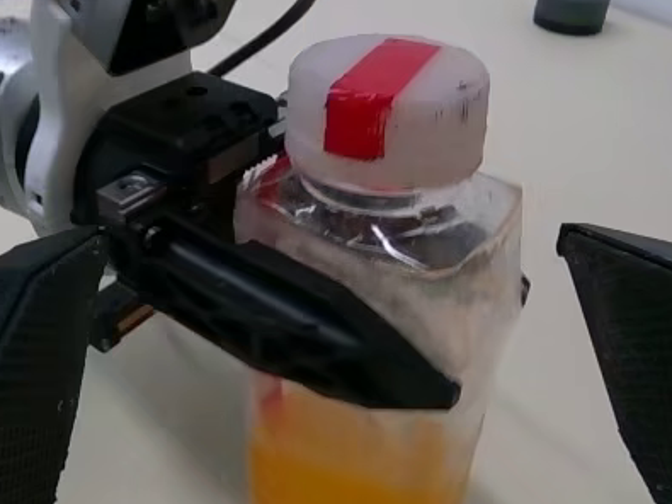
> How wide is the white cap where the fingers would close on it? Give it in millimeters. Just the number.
37
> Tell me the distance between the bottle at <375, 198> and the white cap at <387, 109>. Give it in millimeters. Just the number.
19
